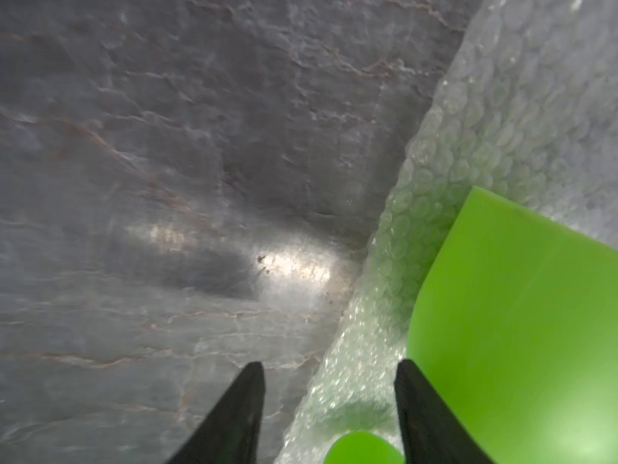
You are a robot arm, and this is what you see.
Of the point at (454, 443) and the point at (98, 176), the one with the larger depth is the point at (98, 176).
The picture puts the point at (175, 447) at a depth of 14.8 cm.
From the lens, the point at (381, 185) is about 10.6 cm away.
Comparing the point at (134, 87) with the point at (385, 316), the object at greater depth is the point at (385, 316).
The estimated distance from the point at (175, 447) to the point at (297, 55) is 18.8 cm.
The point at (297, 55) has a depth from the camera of 8.2 cm.
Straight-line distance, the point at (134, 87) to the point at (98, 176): 2.9 cm.
